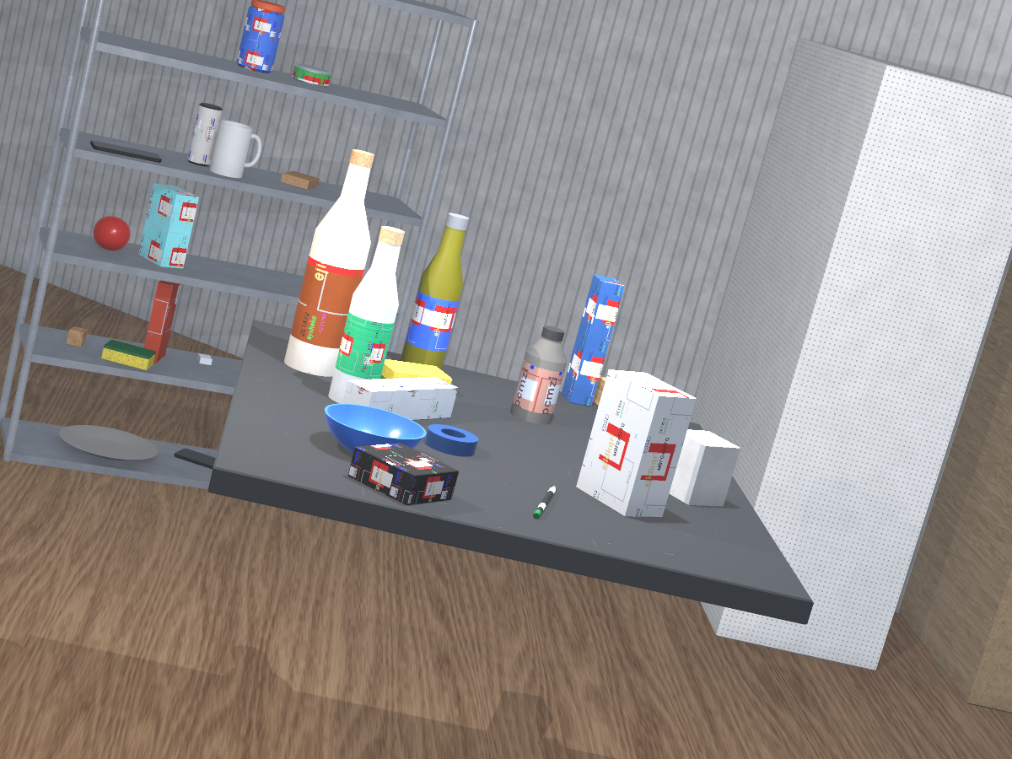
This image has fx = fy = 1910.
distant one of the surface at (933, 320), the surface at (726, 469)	the surface at (933, 320)
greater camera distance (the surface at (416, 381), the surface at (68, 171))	the surface at (68, 171)
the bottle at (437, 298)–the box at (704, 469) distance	0.50 metres
